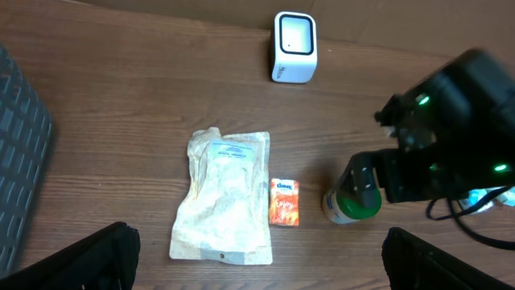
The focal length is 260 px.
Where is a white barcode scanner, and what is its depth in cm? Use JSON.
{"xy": [294, 35], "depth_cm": 52.7}
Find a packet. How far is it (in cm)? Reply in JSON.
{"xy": [283, 213], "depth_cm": 43.0}
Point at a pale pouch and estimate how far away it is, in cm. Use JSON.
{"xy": [220, 232], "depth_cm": 40.3}
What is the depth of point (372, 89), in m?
0.614
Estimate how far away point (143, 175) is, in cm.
43.7
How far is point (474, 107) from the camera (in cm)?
21.8
